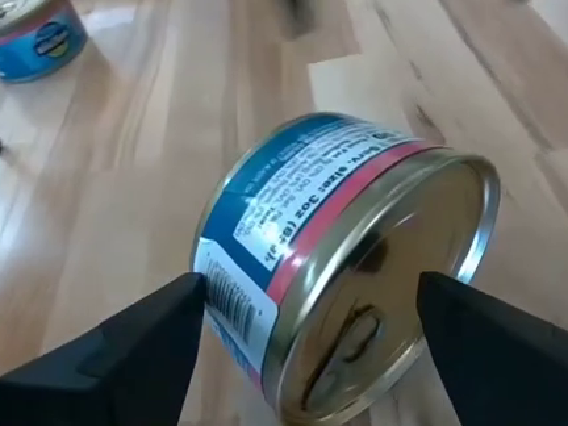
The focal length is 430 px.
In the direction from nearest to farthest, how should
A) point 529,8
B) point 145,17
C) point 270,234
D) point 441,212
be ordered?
point 270,234
point 441,212
point 529,8
point 145,17

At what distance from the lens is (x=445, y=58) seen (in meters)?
0.23

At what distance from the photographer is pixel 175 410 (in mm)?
84

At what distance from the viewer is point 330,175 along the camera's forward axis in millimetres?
94

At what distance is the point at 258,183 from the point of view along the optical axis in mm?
101

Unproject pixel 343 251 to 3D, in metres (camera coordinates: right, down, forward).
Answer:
(0.012, 0.008, 0.085)

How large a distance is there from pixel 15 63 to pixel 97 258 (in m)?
0.20

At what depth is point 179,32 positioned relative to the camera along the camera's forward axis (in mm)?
316

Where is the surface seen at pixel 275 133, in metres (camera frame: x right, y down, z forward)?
(-0.002, -0.021, 0.111)

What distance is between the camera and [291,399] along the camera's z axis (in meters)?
0.10

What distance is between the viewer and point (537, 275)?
0.15 meters

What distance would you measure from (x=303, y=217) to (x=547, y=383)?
5.1 centimetres

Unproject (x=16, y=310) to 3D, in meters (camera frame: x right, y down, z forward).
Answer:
(-0.123, 0.045, 0.192)

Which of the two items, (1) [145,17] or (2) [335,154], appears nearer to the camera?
(2) [335,154]

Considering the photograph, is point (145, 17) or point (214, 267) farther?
point (145, 17)

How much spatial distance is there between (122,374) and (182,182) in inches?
6.58

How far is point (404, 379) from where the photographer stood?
14.2 cm

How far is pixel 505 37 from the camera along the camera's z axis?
23.6 centimetres

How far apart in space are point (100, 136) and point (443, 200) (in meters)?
0.22

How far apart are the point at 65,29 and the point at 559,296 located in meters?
0.35

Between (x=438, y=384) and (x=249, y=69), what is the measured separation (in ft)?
0.69

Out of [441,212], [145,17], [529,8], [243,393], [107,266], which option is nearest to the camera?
[441,212]

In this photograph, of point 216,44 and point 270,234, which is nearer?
point 270,234
